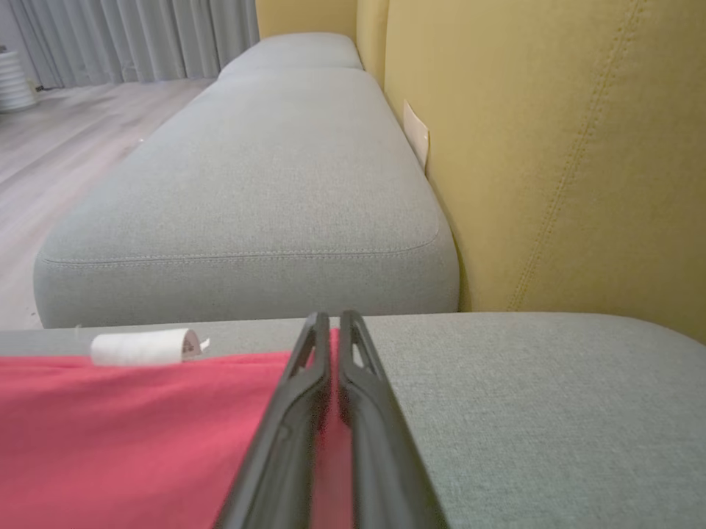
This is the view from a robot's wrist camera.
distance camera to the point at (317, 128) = 0.689 m
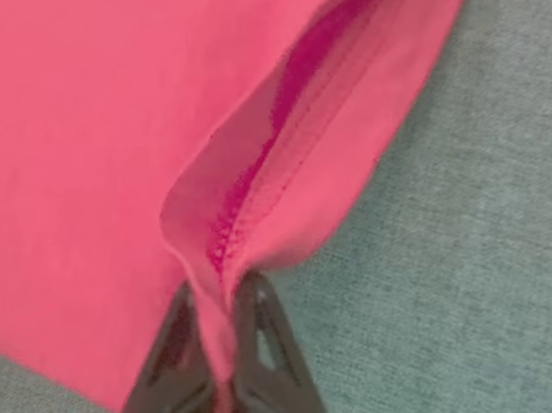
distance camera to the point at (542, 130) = 0.158 m
